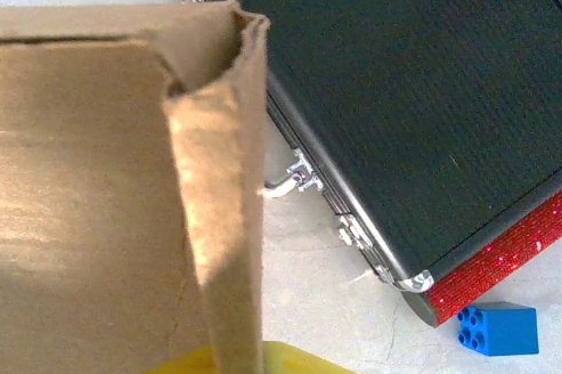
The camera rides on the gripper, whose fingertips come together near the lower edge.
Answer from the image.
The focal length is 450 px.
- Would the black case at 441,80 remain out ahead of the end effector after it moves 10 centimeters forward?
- Yes.
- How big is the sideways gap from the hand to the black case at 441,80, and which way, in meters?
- I'd say 0.124 meters to the right.
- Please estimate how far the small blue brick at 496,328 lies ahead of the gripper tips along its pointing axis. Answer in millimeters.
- That'd be 169 millimeters.
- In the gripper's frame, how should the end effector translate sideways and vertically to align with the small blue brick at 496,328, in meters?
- Move 0.174 meters to the right and 0.146 meters down.
